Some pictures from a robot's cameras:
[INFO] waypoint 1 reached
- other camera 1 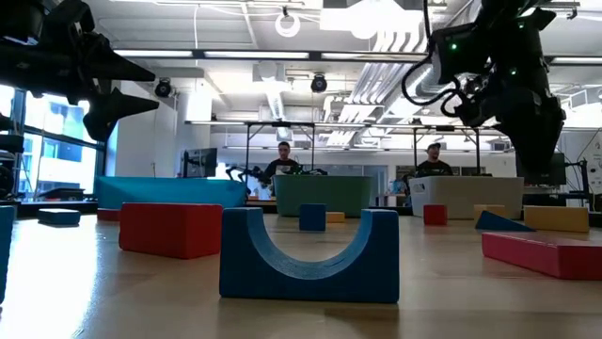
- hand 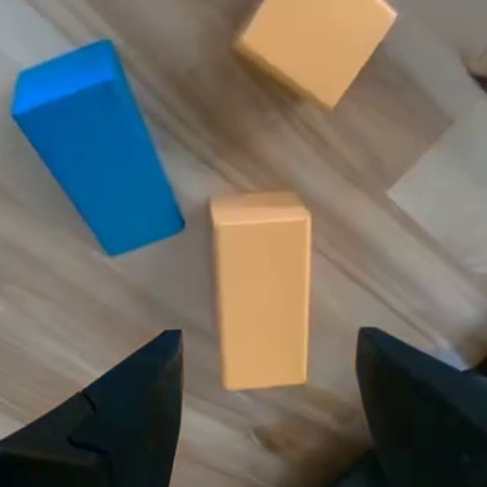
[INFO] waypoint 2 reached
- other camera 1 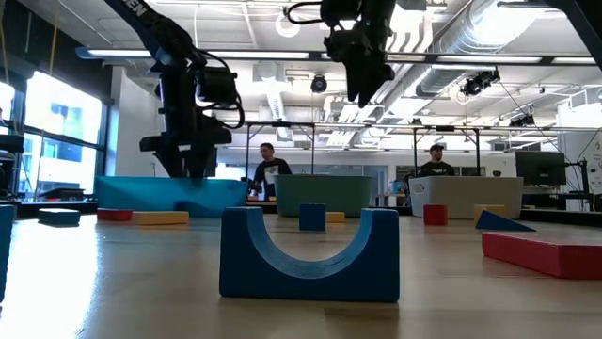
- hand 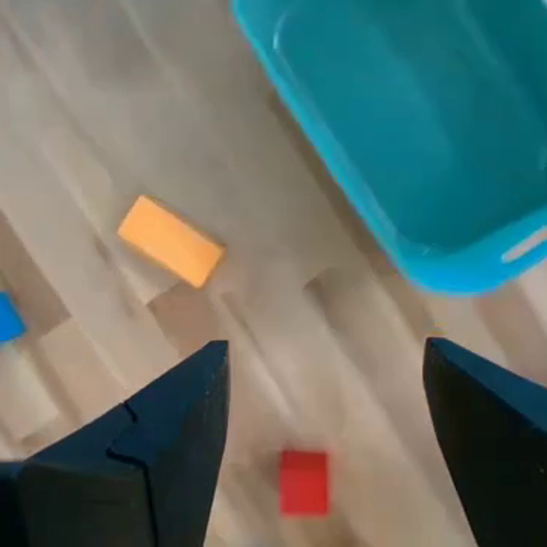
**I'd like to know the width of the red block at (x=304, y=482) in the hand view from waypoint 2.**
It's about 3.2 cm across.

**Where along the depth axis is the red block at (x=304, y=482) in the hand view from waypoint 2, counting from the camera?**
30.1 cm, roughly.

